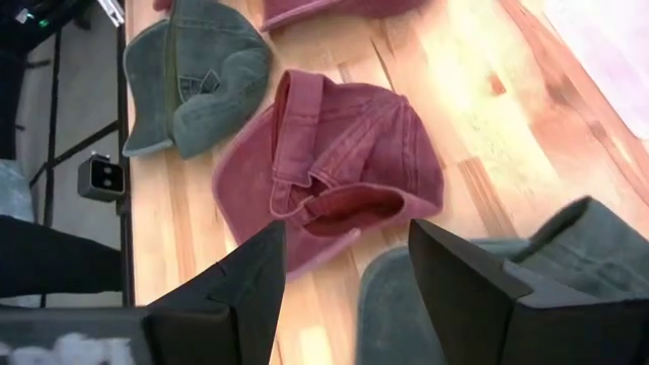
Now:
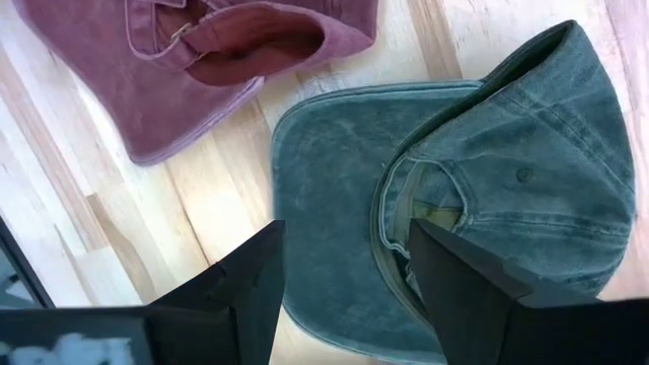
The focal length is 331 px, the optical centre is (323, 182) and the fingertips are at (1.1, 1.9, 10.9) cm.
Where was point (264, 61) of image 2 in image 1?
[360, 220]
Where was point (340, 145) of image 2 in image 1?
[416, 290]
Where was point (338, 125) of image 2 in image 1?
[414, 272]
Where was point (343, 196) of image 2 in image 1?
[418, 339]
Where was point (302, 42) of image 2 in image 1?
[388, 208]
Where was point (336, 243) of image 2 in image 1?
out of view
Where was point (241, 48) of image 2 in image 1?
[345, 213]
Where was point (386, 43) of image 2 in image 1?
[453, 211]
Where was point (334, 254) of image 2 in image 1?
out of view
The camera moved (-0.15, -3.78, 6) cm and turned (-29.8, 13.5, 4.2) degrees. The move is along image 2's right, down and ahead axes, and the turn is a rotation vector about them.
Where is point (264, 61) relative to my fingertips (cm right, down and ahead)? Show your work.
Same point in image 1: (360, 220)
Lens distortion: small
Corrected for the turn = (360, 220) rotated by (29.8, -13.5, -4.2) degrees = (276, 39)
Disparity in y = 39 − 61 = -22 px
Pixels from centre = 39 − 182 = -143 px
Depth = (focal length × move down − pixels from centre × move ahead) ÷ disparity = (331 × (-3.78) − (-143) × 6) ÷ (-22) = (-1251.18 − (-858)) ÷ (-22) = -393.18 ÷ (-22) = 17.9 cm
Right of the camera = (x − centre x) × depth ÷ focal length = (264 − 323) × 17.9 ÷ 331 = -3.2 cm
Down from the camera = (y − centre y) × depth ÷ focal length = (61 − 182) × 17.9 ÷ 331 = -6.5 cm
From the fingertips = (right, down, depth) − fingertips = (-3.2, -6.5, 17.9) − (1.1, 1.9, 10.9) = (-4.3, -8.4, 7.0) cm
Between the fingers? no
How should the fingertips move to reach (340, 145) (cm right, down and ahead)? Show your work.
Same point in image 1: (416, 290)
Lens distortion: small
Corrected for the turn = (416, 290) rotated by (29.8, -13.5, -4.2) degrees = (334, 108)
Disparity in y = 108 − 145 = -37 px
Pixels from centre = 108 − 182 = -74 px
Depth = (focal length × move down − pixels from centre × move ahead) ÷ disparity = (331 × (-3.78) − (-74) × 6) ÷ (-37) = (-1251.18 − (-444)) ÷ (-37) = -807.18 ÷ (-37) = 21.8 cm
Right of the camera = (x − centre x) × depth ÷ focal length = (340 − 323) × 21.8 ÷ 331 = 1.1 cm
Down from the camera = (y − centre y) × depth ÷ focal length = (145 − 182) × 21.8 ÷ 331 = -2.4 cm
From the fingertips = (right, down, depth) − fingertips = (1.1, -2.4, 21.8) − (1.1, 1.9, 10.9) = (0.0, -4.3, 10.9) cm
Between the fingers? no
